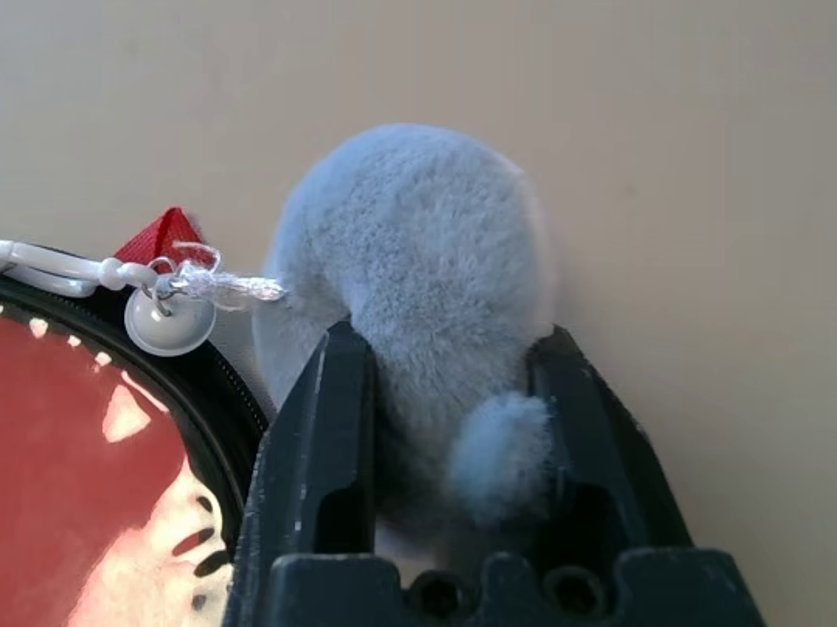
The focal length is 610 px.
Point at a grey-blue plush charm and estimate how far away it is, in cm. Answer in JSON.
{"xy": [409, 238], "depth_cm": 11.2}
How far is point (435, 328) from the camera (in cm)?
10.7
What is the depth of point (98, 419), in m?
0.143
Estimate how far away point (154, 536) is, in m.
0.132
